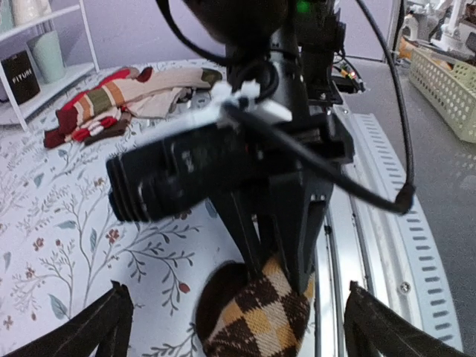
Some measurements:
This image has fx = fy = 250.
Test item: indicate whether the sock fabric at x=263, y=323 is located left or right of the gripper.
Answer: right
How far should the end effector advance along its axis to be level with the sock fabric at x=263, y=323? Measure in centimetres. Just the number.
Answer: 1.0
